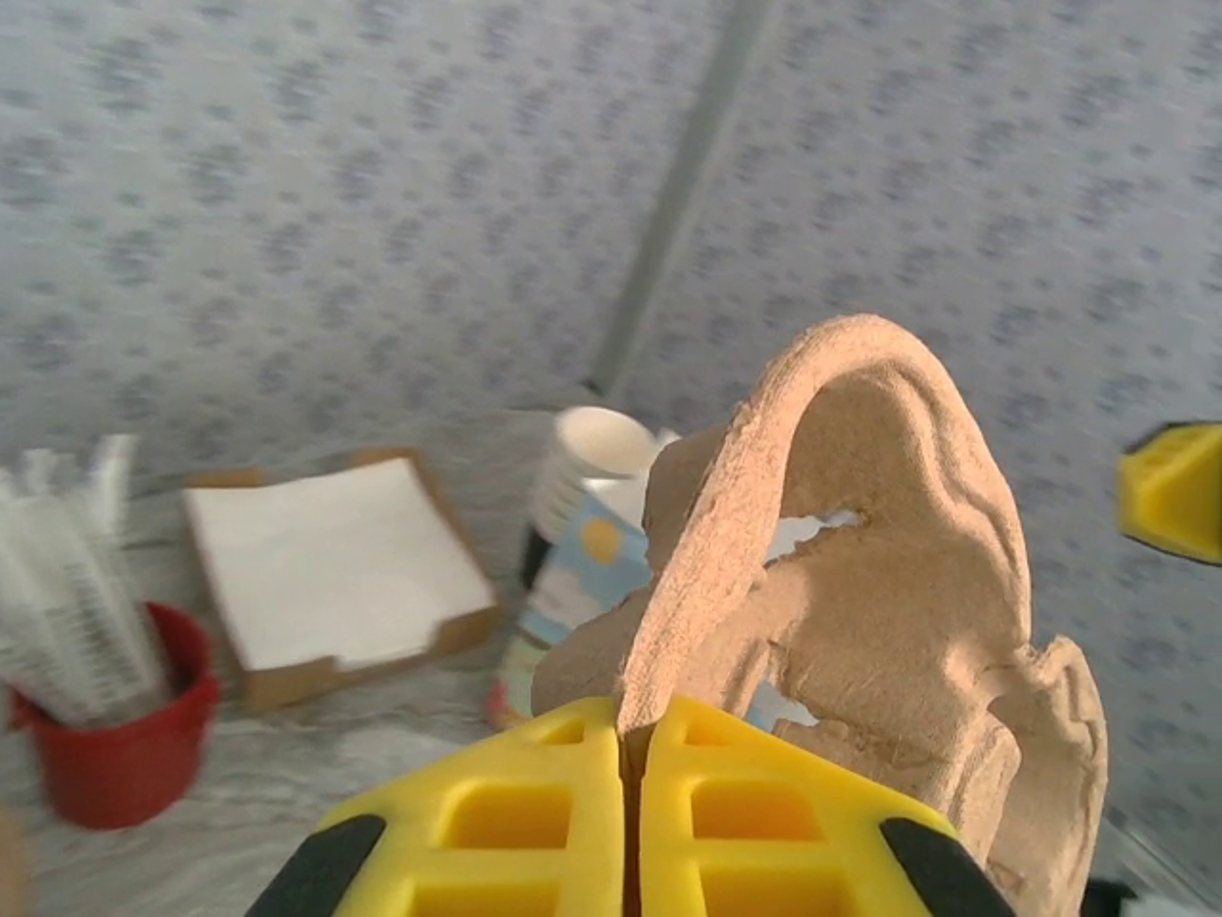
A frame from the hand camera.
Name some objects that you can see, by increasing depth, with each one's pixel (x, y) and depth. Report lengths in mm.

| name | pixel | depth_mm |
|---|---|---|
| red bucket | [123, 776] | 441 |
| open cardboard box | [264, 690] | 542 |
| white paper cup | [587, 442] | 636 |

